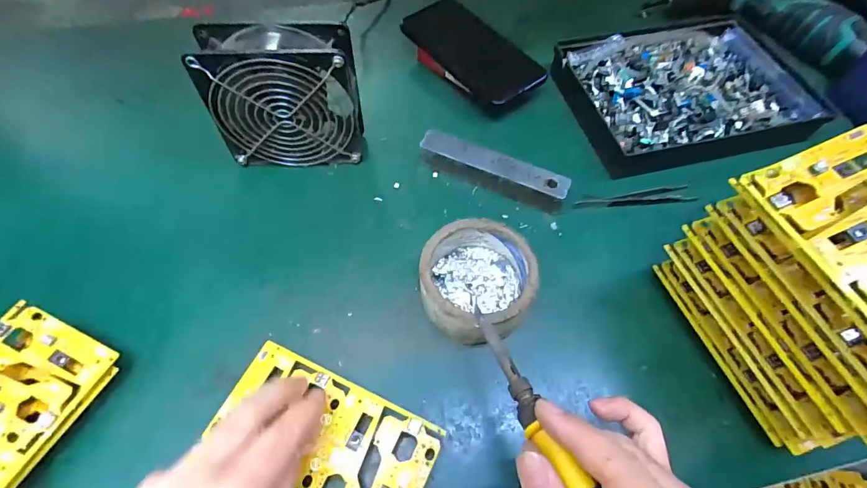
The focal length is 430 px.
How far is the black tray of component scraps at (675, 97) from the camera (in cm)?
45.2
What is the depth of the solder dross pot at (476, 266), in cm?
32.7
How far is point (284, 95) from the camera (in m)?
0.347
